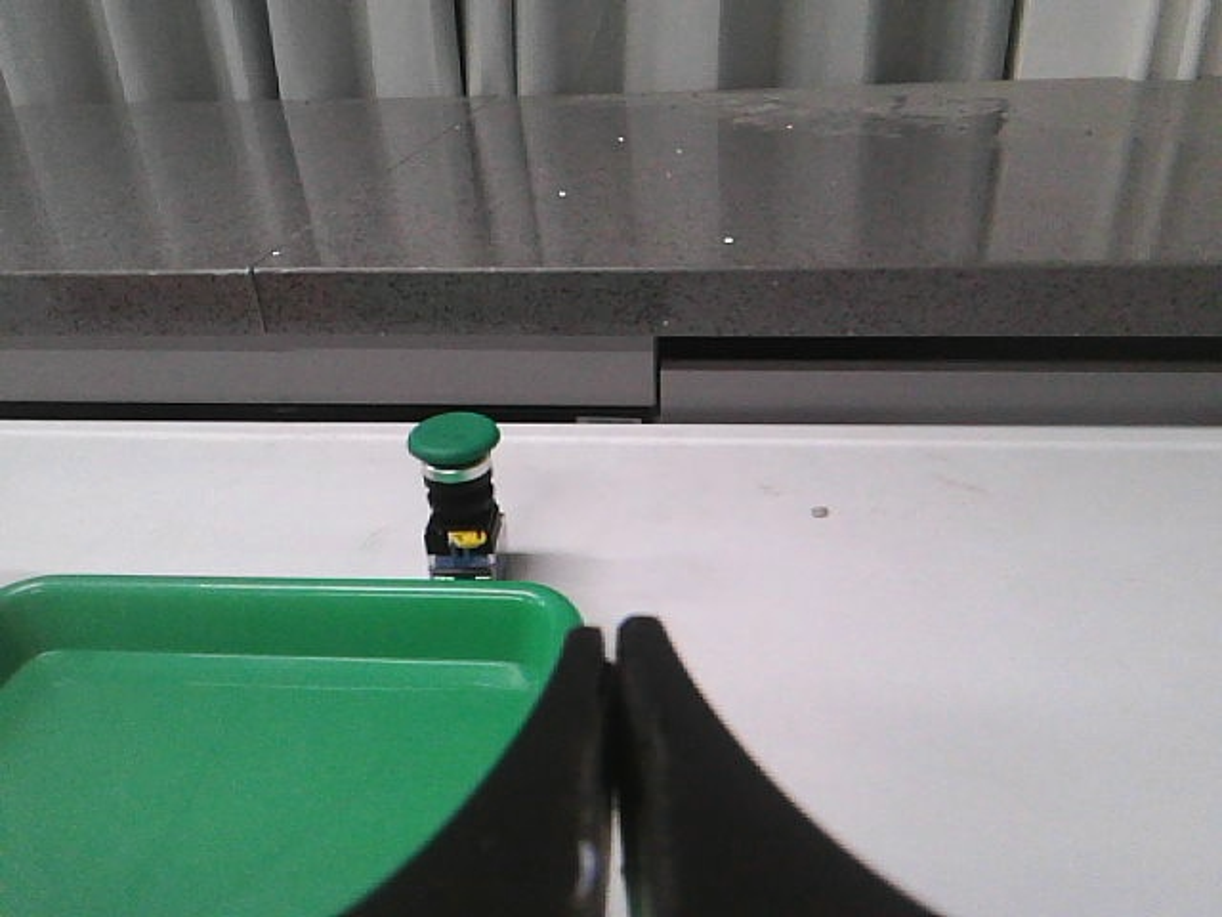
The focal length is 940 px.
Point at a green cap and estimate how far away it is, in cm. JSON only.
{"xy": [451, 440], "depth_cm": 38.8}
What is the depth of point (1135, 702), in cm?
34.9
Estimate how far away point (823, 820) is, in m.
0.309
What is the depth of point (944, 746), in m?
0.334
